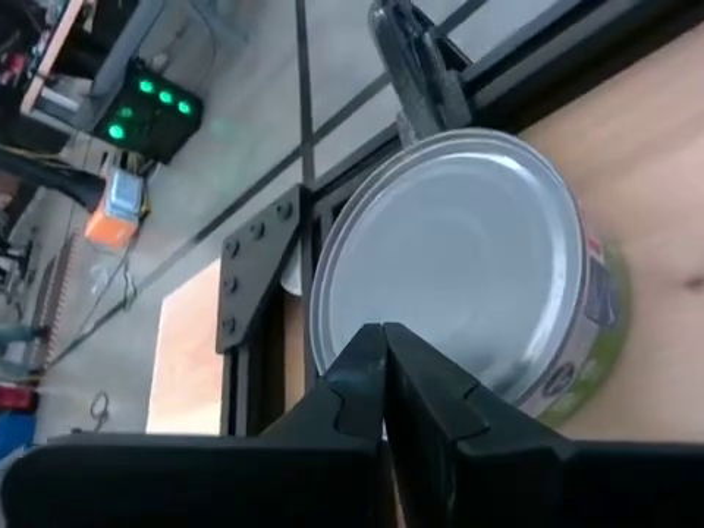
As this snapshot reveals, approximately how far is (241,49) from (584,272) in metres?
2.708

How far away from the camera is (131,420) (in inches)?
83.98

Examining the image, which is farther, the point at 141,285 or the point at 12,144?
the point at 12,144

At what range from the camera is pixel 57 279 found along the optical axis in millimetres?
3528

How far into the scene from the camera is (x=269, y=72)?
2136 mm

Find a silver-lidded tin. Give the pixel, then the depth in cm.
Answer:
[475, 264], 10.9 cm

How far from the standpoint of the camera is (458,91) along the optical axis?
0.146 metres

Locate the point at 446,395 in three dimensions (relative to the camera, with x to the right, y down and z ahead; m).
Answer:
(0.014, 0.020, 0.073)

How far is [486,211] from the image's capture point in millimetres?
113

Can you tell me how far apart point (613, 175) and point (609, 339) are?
4.6cm

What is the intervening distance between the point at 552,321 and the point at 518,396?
0.016 meters

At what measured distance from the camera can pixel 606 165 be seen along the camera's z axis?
0.130 m

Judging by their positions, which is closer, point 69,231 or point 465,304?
point 465,304

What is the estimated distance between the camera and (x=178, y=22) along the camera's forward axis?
9.236 feet

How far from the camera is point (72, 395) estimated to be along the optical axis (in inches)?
111.14

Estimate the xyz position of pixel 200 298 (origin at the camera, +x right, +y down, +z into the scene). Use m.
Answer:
(-0.093, 0.021, 0.286)

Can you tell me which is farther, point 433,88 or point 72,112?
point 72,112

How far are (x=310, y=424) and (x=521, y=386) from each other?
0.051m
